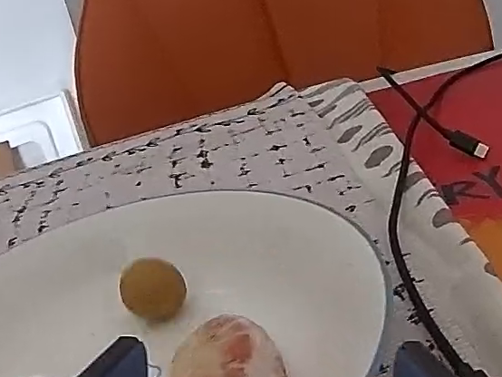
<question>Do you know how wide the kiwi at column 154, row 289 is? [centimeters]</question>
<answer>2.8cm</answer>
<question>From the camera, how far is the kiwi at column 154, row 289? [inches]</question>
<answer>10.6in</answer>
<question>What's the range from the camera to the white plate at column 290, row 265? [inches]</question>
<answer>10.4in</answer>
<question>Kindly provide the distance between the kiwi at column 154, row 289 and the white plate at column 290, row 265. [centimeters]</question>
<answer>5.6cm</answer>
